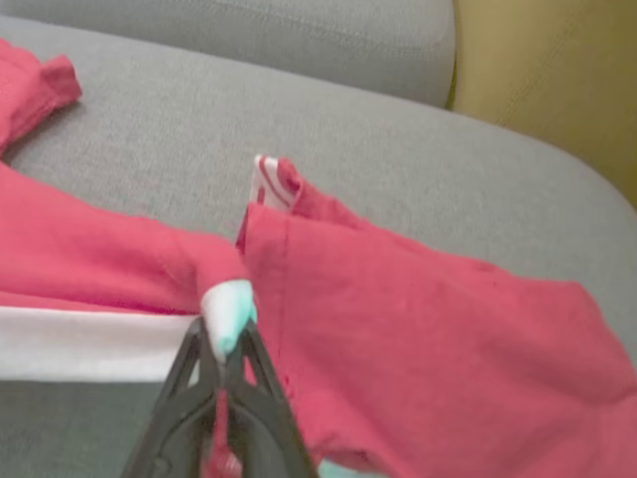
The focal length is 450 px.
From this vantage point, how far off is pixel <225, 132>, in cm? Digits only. 33.3
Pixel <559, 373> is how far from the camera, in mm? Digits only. 237
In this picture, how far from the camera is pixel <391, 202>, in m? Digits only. 0.337
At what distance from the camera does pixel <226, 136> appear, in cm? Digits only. 33.0
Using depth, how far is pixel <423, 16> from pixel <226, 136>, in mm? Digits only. 415
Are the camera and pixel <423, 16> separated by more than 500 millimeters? Yes
